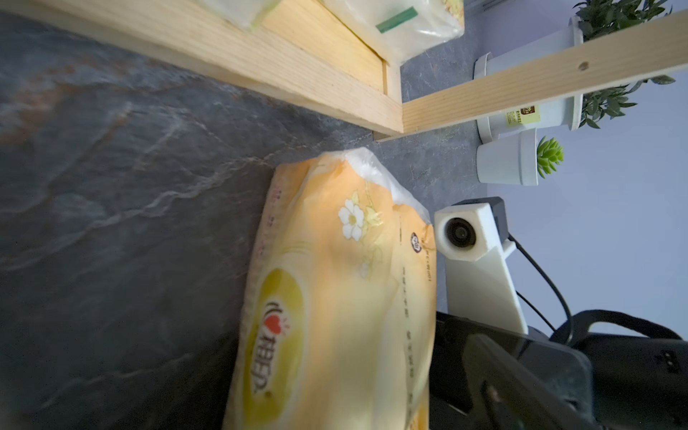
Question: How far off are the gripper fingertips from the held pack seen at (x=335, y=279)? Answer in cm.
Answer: The fingertips are 3.0 cm from the held pack seen at (x=335, y=279).

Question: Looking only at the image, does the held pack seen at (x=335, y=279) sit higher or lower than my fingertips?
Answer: In the image, the held pack seen at (x=335, y=279) appears higher than the fingertips.

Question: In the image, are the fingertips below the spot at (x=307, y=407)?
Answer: No.

